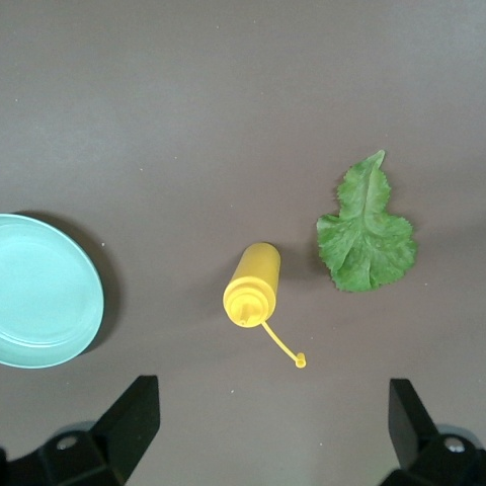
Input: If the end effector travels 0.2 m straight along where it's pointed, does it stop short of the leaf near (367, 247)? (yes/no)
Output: yes
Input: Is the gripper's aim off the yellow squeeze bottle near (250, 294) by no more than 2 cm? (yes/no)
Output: no
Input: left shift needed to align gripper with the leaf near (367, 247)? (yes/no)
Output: no
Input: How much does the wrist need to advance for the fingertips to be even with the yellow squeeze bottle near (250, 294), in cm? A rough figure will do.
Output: roughly 18 cm
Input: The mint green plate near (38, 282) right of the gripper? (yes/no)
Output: no
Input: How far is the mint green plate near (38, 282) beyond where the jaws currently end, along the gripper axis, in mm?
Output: roughly 320 mm
